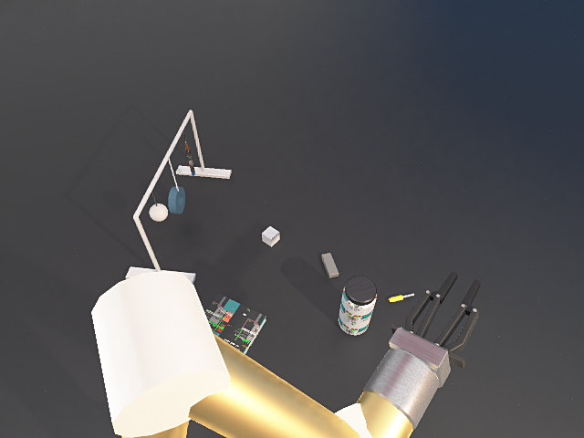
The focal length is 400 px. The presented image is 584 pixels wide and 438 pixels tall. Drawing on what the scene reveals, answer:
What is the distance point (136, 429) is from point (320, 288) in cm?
65.3

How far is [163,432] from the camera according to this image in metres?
0.355

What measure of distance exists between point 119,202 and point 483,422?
100.4 centimetres

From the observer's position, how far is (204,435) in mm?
714

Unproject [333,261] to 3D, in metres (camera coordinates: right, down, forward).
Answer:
(0.099, 0.102, 0.955)

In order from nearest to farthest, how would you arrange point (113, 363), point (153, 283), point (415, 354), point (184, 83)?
1. point (113, 363)
2. point (153, 283)
3. point (415, 354)
4. point (184, 83)

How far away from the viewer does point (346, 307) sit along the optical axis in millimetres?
780

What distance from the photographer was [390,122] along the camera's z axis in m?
1.364

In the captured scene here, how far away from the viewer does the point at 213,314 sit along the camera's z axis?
85.9cm

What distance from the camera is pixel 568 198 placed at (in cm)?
111.9

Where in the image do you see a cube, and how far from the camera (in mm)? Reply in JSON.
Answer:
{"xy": [270, 236], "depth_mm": 984}

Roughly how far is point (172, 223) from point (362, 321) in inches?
22.04

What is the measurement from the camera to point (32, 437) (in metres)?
0.712

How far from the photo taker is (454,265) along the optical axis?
96.4cm

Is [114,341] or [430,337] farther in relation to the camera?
[430,337]

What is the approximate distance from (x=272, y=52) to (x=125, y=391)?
5.475 ft

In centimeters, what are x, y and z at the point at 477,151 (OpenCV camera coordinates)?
(58.5, -21.1, 125.8)

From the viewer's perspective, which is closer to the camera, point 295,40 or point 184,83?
point 184,83

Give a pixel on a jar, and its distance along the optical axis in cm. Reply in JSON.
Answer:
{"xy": [357, 305], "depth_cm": 75.6}

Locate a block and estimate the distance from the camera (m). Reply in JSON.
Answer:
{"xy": [329, 265], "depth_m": 0.948}
